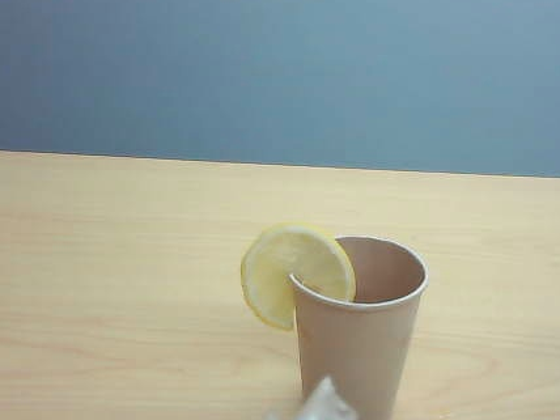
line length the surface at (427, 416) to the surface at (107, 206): 0.397 meters
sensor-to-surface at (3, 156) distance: 0.754 meters
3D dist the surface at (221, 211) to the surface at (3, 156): 0.315 meters
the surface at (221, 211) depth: 0.610 meters
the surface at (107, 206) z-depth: 0.617 meters
